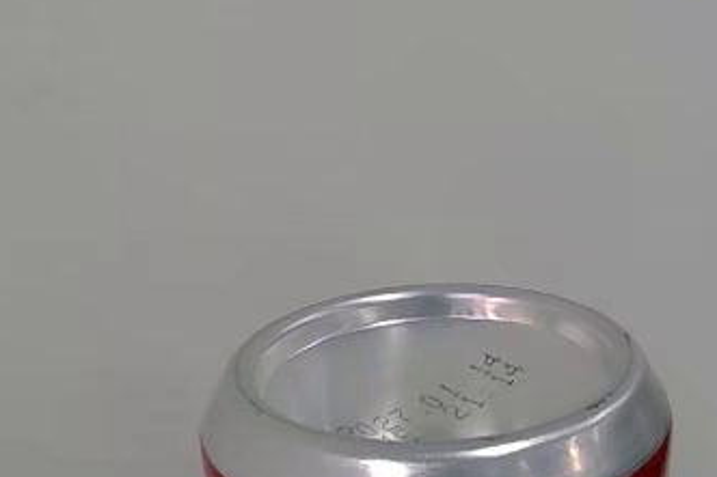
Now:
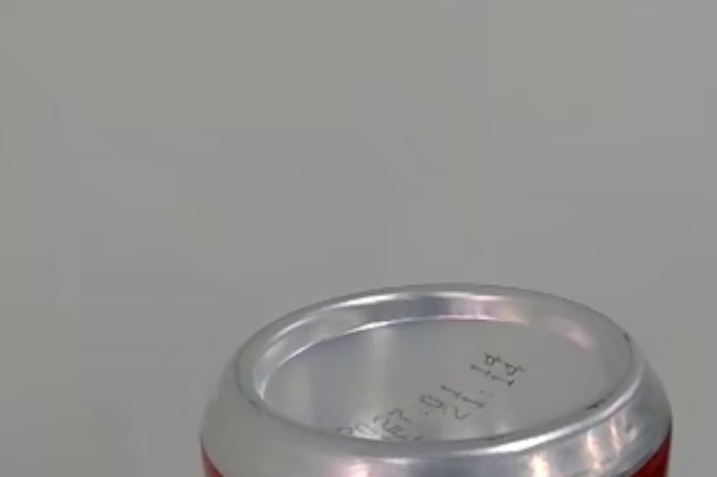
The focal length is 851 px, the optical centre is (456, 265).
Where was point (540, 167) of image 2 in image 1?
[707, 111]
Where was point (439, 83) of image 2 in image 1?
[622, 52]
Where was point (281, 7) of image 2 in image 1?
[498, 10]
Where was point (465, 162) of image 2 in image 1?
[644, 116]
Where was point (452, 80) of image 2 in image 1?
[632, 48]
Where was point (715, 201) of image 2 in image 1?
out of view
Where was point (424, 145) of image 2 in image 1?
[611, 107]
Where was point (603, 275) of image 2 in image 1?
out of view
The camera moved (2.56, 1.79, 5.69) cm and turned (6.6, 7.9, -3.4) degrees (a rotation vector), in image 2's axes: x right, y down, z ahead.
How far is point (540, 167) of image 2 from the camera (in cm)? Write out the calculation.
Match in image 1: (707, 111)
Lens distortion: small
With the camera's turn undone = (707, 111) rotated by (-6.6, -7.9, 3.4) degrees = (587, 225)
Disparity in y = 225 - 167 = 58 px
Pixels from centre = 225 - 265 = -40 px
Depth = (focal length * move down - pixels from centre * move ahead) / disparity = (851 * 1.79 - (-40) * 5.69) / 58 = (1523.29 - (-227.6)) / 58 = 1750.89 / 58 = 30.2 cm
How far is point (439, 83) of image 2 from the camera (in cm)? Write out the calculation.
Match in image 1: (622, 52)
Lens distortion: small
With the camera's turn undone = (622, 52) rotated by (-6.6, -7.9, 3.4) degrees = (509, 163)
Disparity in y = 163 - 83 = 80 px
Pixels from centre = 163 - 265 = -102 px
Depth = (focal length * move down - pixels from centre * move ahead) / disparity = (851 * 1.79 - (-102) * 5.69) / 80 = (1523.29 - (-580.38)) / 80 = 2103.67 / 80 = 26.3 cm
